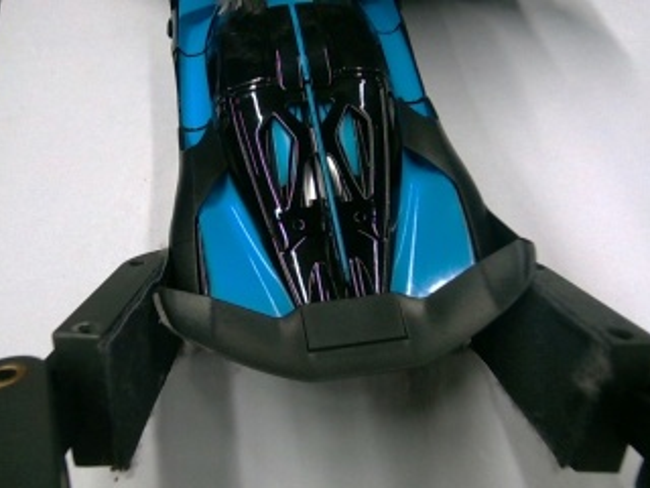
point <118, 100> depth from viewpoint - 5.3 inches
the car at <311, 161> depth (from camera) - 3.3 inches
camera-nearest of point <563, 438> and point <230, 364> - point <563, 438>
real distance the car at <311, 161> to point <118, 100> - 3.4 inches
